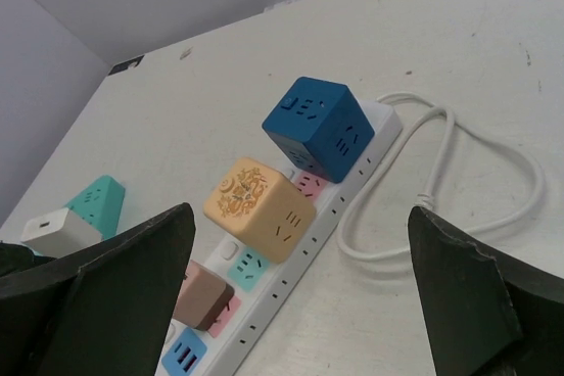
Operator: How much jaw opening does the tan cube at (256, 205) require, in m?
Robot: My estimate is 0.076m.
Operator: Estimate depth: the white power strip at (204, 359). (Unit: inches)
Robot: Somewhere near 11.8in.
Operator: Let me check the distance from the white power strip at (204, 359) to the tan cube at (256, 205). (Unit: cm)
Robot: Estimated: 12.7cm.
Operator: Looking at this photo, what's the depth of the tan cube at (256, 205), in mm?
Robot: The depth is 282mm.
